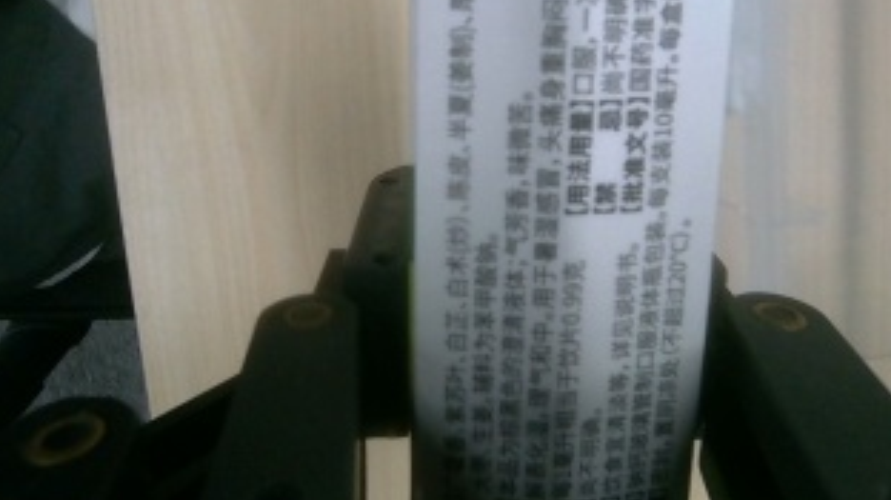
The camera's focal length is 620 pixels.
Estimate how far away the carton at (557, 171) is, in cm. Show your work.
Actual size ≈ 3.2 cm
Opposite edges: (418, 171), (718, 171)
Size in pixels = 718 − 418 = 300 px
Depth = focal length × actual size ÷ size in pixels = 620 × 3.2 ÷ 300 = 6.6 cm
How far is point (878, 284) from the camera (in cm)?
27.5
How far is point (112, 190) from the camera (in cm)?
33.6
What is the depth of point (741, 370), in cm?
6.7
